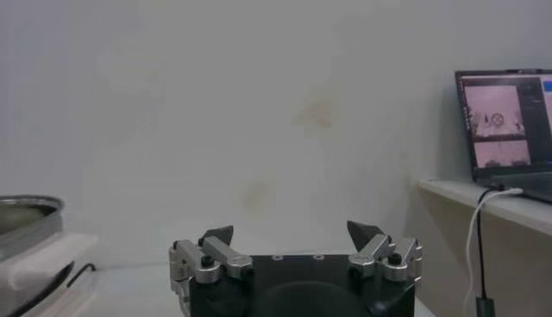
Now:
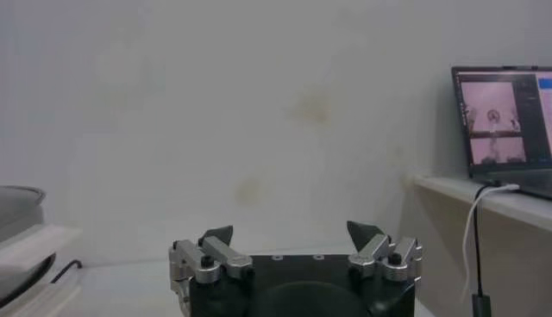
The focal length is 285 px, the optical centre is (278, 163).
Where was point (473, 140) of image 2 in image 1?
[476, 144]
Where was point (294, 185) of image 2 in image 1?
[300, 190]
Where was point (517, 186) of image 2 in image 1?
[521, 190]
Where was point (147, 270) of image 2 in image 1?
[157, 273]
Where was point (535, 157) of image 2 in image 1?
[540, 160]
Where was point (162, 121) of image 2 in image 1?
[171, 128]
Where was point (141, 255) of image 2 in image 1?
[152, 258]
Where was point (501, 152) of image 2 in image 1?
[506, 155]
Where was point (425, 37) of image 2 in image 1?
[428, 42]
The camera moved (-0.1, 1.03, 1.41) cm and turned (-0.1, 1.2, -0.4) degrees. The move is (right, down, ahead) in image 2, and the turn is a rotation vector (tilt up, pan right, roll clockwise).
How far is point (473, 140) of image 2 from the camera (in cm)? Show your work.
In image 1: (476, 144)
Lens distortion: small
Corrected for the turn = (476, 144) rotated by (0.1, -1.2, 0.4) degrees = (467, 145)
Disparity in x = 467 − 473 = -6 px, too small to triangulate
Estimated depth ≈ 62.3 cm
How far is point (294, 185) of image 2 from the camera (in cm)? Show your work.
In image 1: (300, 190)
Lens distortion: small
Corrected for the turn = (300, 190) rotated by (0.1, -1.2, 0.4) degrees = (294, 190)
Disparity in y = 190 − 185 = 5 px, too small to triangulate
Estimated depth ≈ 64.1 cm
